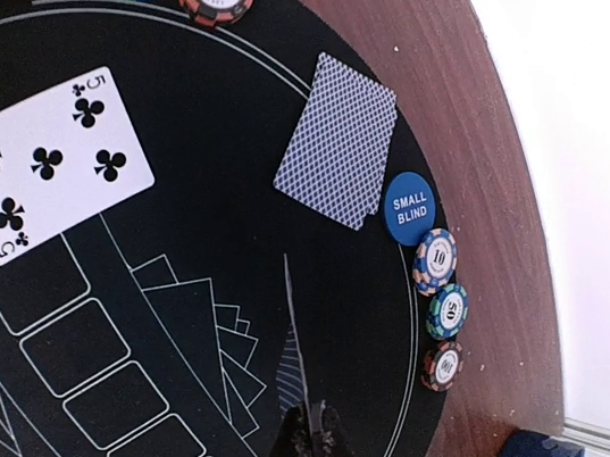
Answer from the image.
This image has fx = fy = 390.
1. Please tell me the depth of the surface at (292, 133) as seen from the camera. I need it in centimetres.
Around 20.5 centimetres
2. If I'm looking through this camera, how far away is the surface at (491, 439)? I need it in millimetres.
Around 337 millimetres
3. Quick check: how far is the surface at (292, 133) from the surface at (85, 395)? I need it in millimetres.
Around 171 millimetres
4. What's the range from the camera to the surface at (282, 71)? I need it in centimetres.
Around 20.1 centimetres
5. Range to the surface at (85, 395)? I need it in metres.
Around 0.151 metres
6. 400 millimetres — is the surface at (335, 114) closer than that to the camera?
Yes
